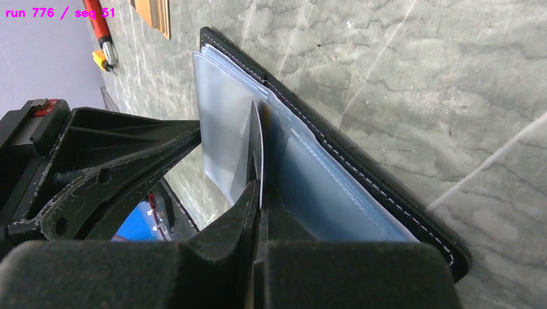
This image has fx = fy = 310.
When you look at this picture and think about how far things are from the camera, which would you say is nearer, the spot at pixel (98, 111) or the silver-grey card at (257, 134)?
the silver-grey card at (257, 134)
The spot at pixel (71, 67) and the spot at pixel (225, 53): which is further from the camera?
the spot at pixel (71, 67)
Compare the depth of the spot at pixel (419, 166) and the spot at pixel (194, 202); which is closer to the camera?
the spot at pixel (419, 166)
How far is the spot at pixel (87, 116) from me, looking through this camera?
18.9 cm
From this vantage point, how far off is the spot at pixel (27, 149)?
14.7 cm
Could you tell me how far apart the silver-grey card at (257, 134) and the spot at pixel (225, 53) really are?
4.3 cm
